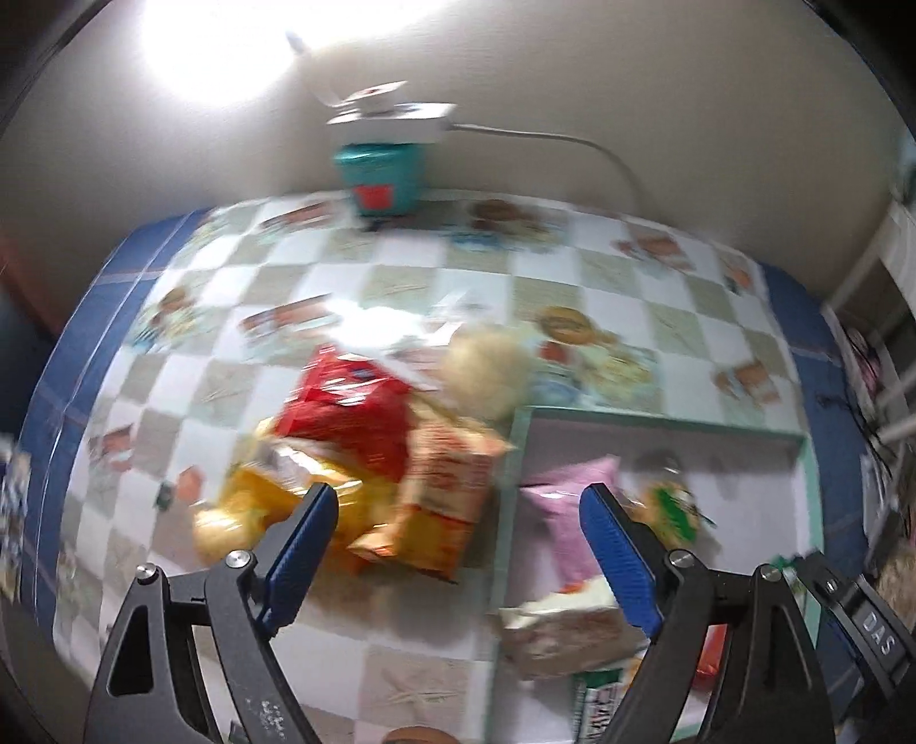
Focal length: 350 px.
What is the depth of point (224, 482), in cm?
21.8
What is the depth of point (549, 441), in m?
0.23
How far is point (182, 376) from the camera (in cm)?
26.1
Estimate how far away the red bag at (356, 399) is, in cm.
22.0
